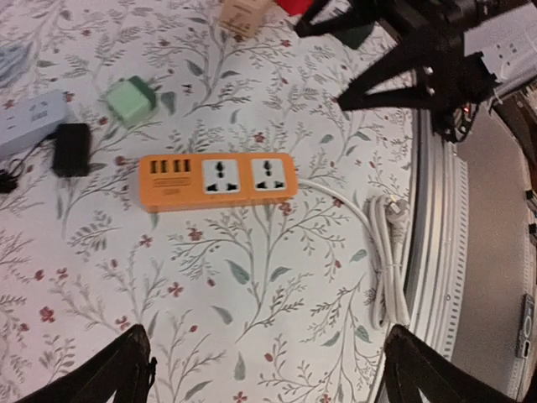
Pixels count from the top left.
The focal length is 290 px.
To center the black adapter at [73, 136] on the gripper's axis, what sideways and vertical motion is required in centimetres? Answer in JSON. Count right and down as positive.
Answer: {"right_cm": -19.0, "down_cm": -4.3}
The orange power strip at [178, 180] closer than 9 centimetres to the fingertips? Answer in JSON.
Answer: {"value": false}
